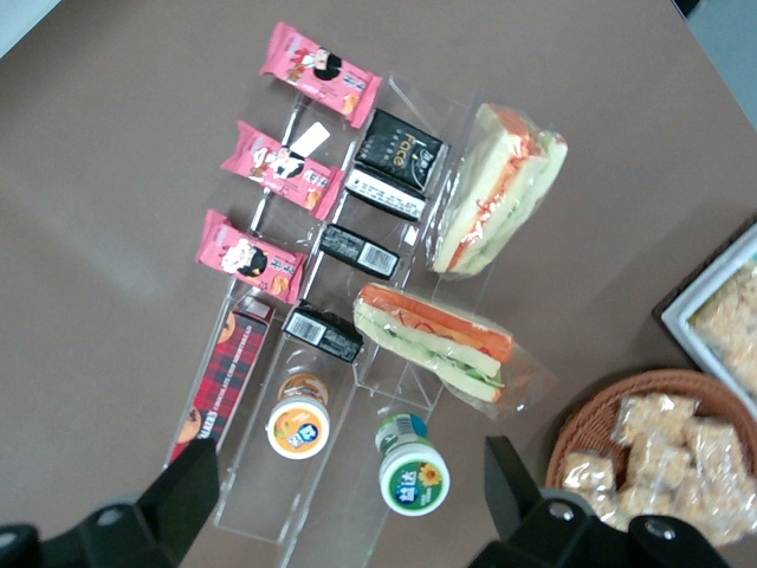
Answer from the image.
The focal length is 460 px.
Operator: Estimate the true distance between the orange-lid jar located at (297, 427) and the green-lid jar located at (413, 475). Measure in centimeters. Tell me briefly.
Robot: ~11.4 centimeters
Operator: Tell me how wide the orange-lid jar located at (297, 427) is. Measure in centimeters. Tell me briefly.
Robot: 5.1 centimeters wide.
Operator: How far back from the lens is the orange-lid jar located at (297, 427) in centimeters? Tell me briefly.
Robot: I'd say 40.5 centimeters.
